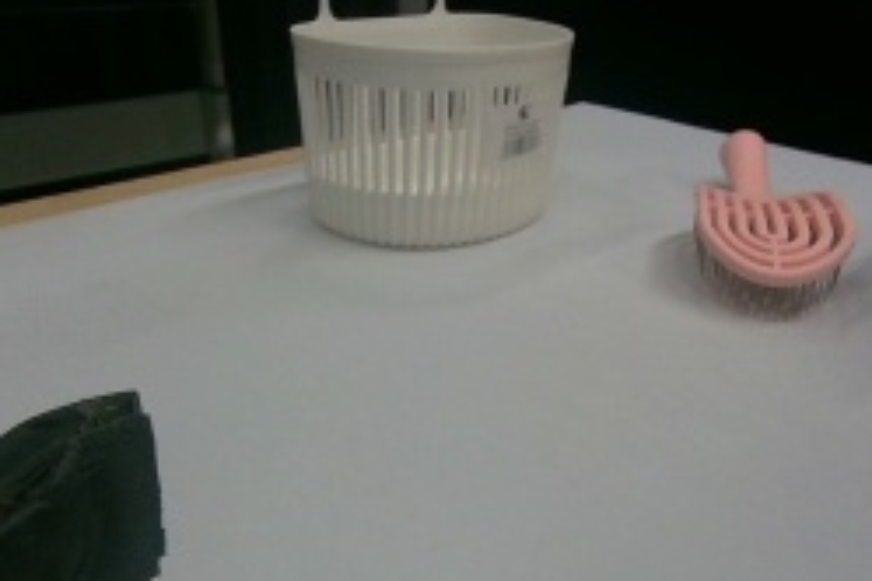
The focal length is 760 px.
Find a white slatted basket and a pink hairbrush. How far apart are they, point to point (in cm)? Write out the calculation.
White slatted basket: at (428, 124), depth ≈ 37.1 cm
Pink hairbrush: at (772, 239), depth ≈ 36.4 cm
Difference in the image plane ≈ 17.5 cm
Depth difference = 37.1 − 36.4 = 0.7 cm
Total distance = √(difference in the image plane² + depth difference²) = √(17.5² + 0.7²) = 17.5 cm
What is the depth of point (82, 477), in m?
0.07
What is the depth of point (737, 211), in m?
0.38
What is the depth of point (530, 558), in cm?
22.0
